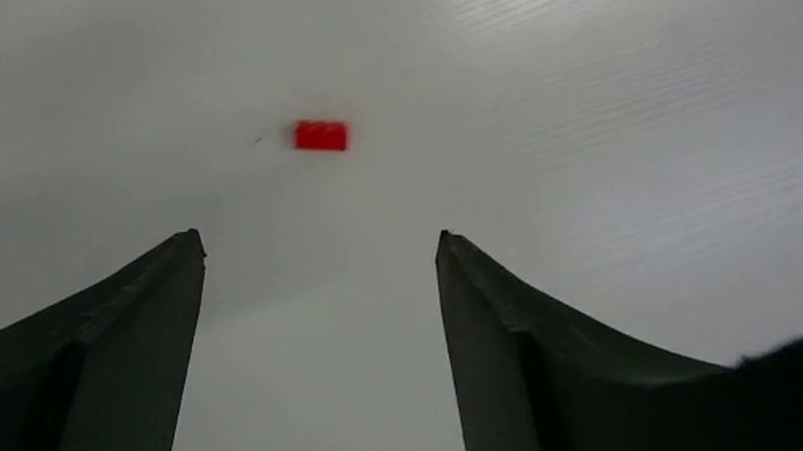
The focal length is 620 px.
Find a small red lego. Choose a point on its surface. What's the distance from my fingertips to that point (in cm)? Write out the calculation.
Where the fingertips would meet: pixel (317, 248), depth ≈ 14.9 cm
Small red lego: pixel (313, 134), depth ≈ 27.9 cm
Ahead = object depth − fingertip depth = 27.9 − 14.9 = 13.0 cm
Right of the fingertips ≈ -0.8 cm
Down from the fingertips ≈ -3.5 cm
Total distance = √(ahead² + right² + down²) = √(13.0² + (-0.8)² + (-3.5)²) = 13.5 cm
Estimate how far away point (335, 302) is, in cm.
30.7
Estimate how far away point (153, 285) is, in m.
0.110
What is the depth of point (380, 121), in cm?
28.5
